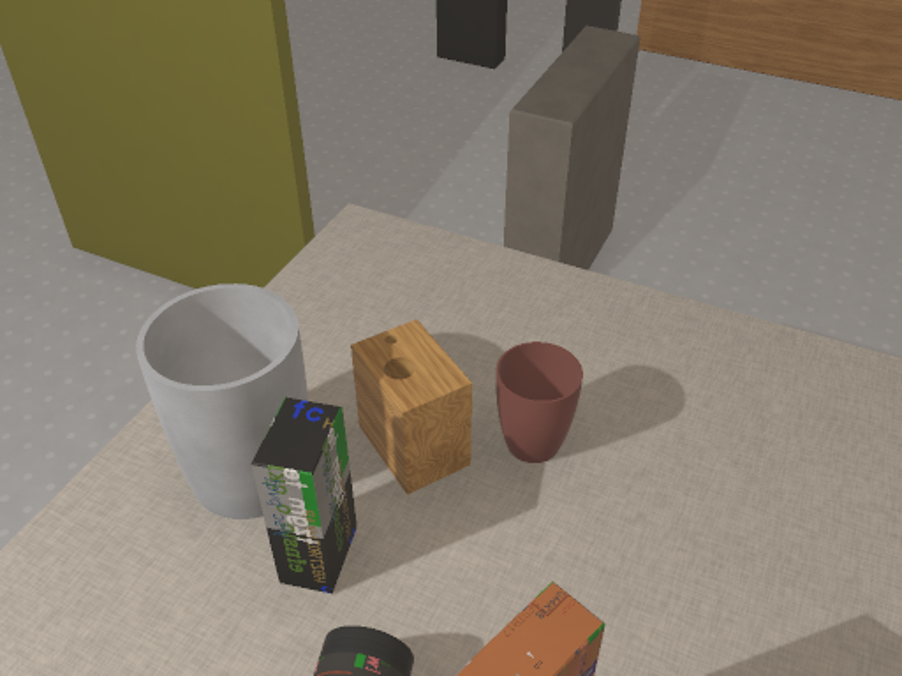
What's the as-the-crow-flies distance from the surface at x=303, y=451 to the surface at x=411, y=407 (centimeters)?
8.9 centimeters

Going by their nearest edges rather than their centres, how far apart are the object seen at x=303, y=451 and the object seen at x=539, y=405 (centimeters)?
10.8 centimeters

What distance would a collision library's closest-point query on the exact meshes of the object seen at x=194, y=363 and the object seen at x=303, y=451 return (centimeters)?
1.1 centimeters

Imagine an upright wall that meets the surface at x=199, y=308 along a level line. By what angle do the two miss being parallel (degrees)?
0°

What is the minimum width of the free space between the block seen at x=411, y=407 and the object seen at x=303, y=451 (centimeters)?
4.0 centimeters

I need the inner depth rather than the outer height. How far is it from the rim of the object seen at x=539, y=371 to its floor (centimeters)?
6.6 centimeters

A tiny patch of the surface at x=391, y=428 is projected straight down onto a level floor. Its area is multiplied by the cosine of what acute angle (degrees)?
90°

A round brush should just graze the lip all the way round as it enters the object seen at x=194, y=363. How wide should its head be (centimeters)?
8.4 centimeters

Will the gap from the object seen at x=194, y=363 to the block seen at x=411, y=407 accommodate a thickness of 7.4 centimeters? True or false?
false

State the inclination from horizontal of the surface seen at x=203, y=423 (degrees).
89°

